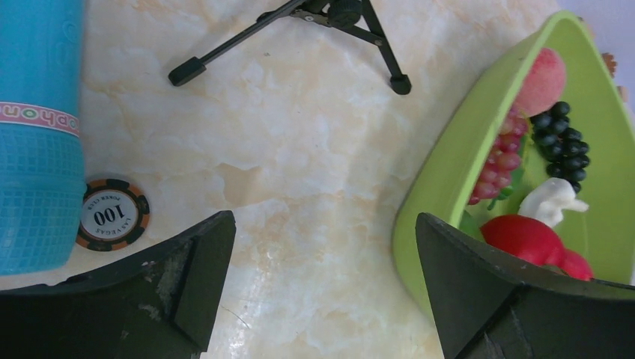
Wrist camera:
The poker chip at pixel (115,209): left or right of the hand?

left

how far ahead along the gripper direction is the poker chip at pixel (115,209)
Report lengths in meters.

0.020 metres

